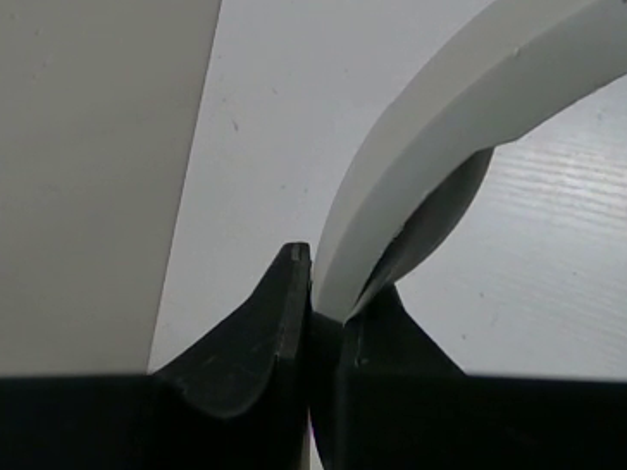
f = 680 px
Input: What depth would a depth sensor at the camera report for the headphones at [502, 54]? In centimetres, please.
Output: 7.9
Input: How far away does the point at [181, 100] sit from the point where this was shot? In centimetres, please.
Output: 57.0
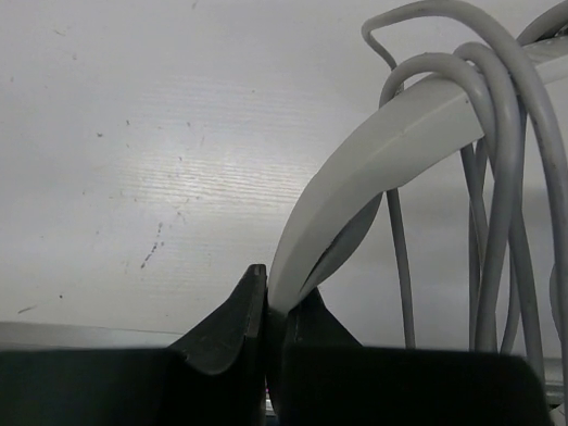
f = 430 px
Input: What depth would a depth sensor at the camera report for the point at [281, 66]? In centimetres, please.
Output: 35.3
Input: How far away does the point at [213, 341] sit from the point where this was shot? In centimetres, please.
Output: 8.1
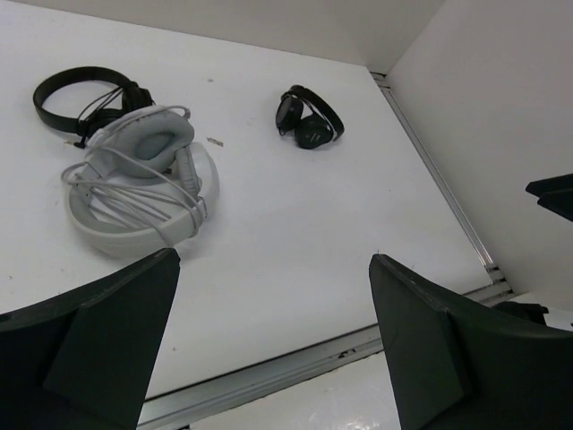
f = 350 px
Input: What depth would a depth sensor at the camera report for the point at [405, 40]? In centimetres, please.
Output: 100.3
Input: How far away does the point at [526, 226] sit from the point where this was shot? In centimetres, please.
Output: 79.5
